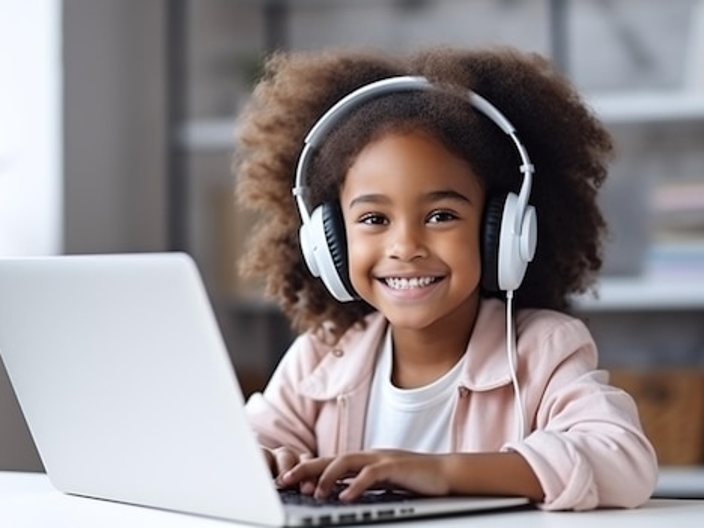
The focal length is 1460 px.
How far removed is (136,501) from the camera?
112 centimetres

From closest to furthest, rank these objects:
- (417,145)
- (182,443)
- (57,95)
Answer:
(182,443) → (417,145) → (57,95)

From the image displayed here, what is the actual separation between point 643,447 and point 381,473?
216 millimetres

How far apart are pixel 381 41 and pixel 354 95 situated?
2.08 m

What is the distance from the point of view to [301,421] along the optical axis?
1.42 m

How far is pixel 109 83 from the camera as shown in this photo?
2970 millimetres

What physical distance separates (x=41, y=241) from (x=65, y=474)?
64.1 inches

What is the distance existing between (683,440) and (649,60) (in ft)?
2.84

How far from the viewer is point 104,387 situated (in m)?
1.06

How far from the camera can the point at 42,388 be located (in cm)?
115

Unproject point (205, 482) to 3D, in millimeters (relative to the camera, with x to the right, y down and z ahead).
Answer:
(-101, 150, 1004)

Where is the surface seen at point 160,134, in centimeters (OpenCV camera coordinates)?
(-41, -28, 313)

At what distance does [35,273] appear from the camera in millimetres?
1057

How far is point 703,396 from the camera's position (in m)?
2.87

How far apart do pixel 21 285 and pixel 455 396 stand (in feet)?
1.42

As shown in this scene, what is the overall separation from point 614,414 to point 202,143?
2.08m

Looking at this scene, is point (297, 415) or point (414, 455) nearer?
point (414, 455)

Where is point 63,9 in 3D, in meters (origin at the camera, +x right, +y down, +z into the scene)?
(-0.55, -0.49, 2.80)

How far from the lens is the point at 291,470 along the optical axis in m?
1.15

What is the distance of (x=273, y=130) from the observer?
4.75ft

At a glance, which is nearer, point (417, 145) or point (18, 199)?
point (417, 145)

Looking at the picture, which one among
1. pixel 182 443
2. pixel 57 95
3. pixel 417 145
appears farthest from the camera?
pixel 57 95
